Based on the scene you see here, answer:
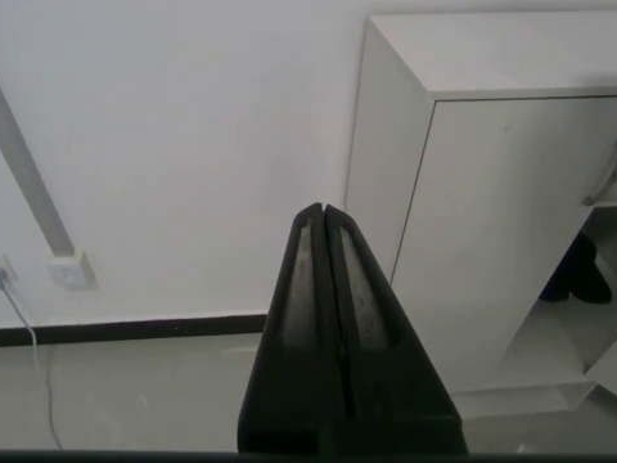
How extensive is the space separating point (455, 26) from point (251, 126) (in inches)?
13.90

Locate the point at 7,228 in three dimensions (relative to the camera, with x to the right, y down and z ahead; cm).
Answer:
(-61.4, -0.6, 82.7)

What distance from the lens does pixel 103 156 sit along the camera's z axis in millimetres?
747

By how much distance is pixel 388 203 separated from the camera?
1.907ft

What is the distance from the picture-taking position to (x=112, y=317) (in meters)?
1.042

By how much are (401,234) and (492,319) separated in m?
0.301

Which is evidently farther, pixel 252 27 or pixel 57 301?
pixel 57 301

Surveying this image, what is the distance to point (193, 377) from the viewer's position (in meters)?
1.040

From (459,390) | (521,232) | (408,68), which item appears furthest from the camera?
(459,390)

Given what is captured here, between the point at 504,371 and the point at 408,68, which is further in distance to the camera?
the point at 504,371

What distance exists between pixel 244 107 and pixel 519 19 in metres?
0.433

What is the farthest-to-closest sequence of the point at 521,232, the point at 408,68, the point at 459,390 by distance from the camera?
the point at 459,390
the point at 521,232
the point at 408,68

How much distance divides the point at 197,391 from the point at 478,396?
0.684 metres

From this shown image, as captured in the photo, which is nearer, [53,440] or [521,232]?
[521,232]

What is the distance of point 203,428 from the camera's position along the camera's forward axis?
960 millimetres

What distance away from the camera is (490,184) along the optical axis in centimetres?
50.4

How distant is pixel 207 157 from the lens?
775 mm

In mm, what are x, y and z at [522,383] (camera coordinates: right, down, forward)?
(464, 332, 934)

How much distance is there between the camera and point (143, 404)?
99.1 centimetres

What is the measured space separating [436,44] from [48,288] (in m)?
0.947

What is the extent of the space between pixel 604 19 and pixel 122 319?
1127mm

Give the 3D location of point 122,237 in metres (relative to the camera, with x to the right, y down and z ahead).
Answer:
(-0.394, 0.012, 0.875)

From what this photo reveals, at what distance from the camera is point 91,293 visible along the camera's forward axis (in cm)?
97.8
